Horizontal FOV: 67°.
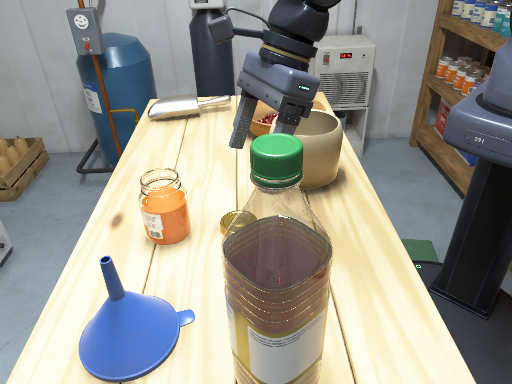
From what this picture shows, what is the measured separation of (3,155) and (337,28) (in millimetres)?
2148

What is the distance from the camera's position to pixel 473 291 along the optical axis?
3.933 ft

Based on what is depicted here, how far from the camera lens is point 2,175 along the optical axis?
7.177ft

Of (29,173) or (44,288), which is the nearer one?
(44,288)

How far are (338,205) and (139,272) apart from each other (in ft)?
1.113

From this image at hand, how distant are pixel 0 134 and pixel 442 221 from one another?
2839 millimetres

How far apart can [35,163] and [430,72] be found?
2545 millimetres

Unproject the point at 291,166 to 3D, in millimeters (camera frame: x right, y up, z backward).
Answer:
(23, 17, -254)

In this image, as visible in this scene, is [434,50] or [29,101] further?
[29,101]

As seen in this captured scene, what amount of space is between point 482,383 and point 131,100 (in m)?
1.977

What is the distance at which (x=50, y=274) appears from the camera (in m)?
1.773

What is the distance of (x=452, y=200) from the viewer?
2.150 m

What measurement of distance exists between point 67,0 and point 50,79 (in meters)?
0.506

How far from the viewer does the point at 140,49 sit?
83.49 inches

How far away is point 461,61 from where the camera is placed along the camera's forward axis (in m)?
2.265

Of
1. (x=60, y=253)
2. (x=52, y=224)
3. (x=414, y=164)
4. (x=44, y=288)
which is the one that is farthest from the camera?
(x=414, y=164)

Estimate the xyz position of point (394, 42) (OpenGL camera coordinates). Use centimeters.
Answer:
(86.3, 93.2, -242.7)

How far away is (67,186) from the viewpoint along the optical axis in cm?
238.9

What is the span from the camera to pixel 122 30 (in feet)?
7.626

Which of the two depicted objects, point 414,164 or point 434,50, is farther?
point 414,164

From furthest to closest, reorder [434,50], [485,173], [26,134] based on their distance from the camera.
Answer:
[26,134], [434,50], [485,173]

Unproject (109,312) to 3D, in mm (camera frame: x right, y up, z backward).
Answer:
(-156, -129, -416)

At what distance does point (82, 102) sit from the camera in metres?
2.561
